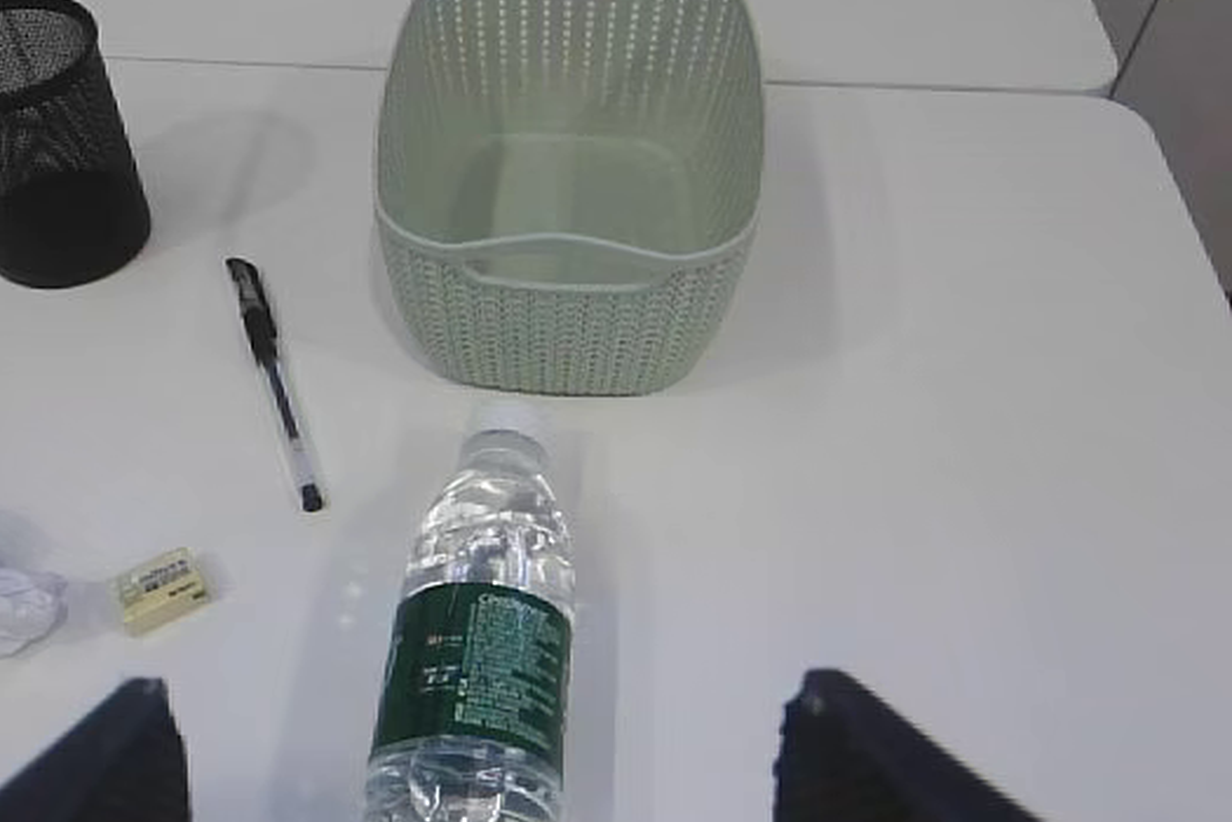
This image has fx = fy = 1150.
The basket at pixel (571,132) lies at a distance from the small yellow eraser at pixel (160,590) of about 323 mm.
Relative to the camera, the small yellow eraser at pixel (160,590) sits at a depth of 425 mm.
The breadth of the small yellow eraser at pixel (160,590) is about 30 mm.
